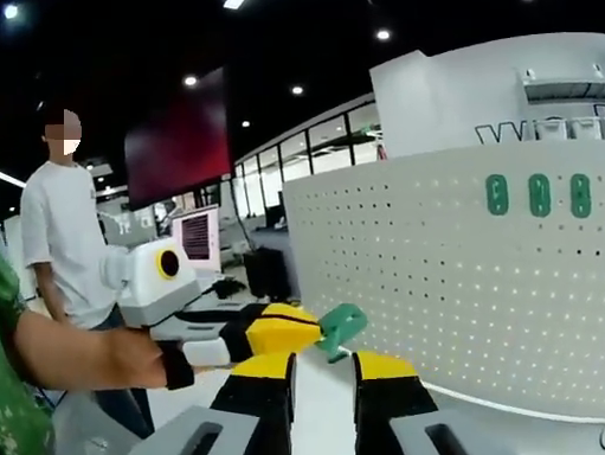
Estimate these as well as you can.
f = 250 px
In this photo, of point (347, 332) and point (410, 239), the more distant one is point (410, 239).
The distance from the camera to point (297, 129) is 487.0cm.
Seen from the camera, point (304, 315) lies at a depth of 17.3cm.
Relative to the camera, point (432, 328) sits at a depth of 30.8cm.
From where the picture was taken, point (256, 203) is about 641.1cm away.
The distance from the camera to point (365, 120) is 358.5cm.
